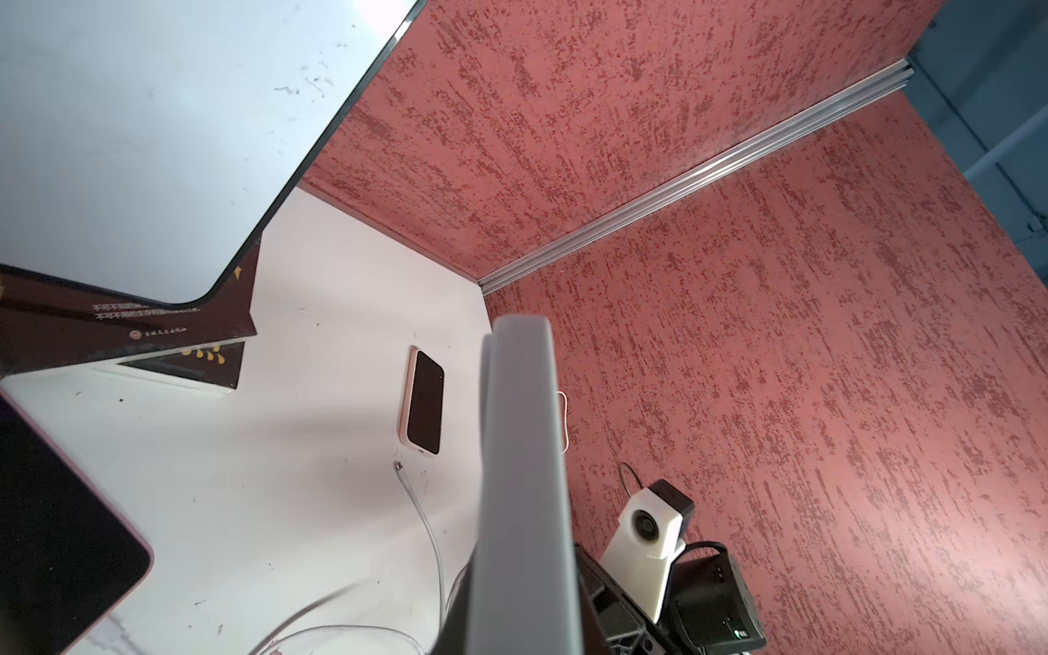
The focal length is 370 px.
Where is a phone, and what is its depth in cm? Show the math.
Pixel: (423, 389)
Opposite edges: (418, 452), (424, 354)
Size in the image = √((424 − 418)² + (452 − 354)²) = 98 px
Physical size ≈ 14.8 cm
Depth = focal length × physical size ÷ size in the image = 370 × 14.8 ÷ 98 = 55.9 cm
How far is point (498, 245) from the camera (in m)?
0.863
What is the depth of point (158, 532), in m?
0.258
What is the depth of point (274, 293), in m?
0.406
